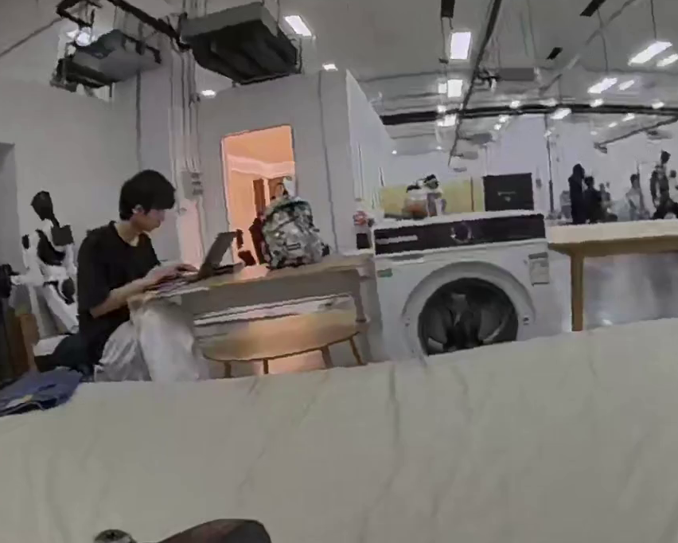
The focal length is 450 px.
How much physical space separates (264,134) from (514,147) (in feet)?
13.969

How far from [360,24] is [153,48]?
4.061m

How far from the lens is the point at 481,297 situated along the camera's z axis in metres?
1.488

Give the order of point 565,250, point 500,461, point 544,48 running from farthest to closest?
point 544,48 > point 565,250 > point 500,461

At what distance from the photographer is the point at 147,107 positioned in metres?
6.079

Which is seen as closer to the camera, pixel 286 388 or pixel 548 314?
pixel 286 388

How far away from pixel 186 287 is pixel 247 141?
5.634m

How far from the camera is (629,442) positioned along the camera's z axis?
0.447 metres

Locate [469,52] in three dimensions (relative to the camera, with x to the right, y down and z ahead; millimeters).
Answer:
(2218, -4214, 7788)

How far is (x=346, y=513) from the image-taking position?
0.464 m

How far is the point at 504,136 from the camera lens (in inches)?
295.29

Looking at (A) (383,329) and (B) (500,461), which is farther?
(A) (383,329)

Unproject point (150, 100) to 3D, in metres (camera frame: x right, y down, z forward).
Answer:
(-2.836, -2.400, 6.060)

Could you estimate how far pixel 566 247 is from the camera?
137.2 centimetres

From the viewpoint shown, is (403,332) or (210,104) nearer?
(403,332)

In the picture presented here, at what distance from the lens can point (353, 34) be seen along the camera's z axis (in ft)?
26.504

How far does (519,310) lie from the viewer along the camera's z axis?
143.3cm

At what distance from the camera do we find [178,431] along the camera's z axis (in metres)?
0.772

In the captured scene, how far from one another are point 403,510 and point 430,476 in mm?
68

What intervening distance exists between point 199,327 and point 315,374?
100.7 cm

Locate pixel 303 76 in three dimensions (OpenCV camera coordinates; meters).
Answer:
(-0.654, -2.824, 6.395)

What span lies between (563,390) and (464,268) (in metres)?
0.824

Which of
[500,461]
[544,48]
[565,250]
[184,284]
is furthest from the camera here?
[544,48]
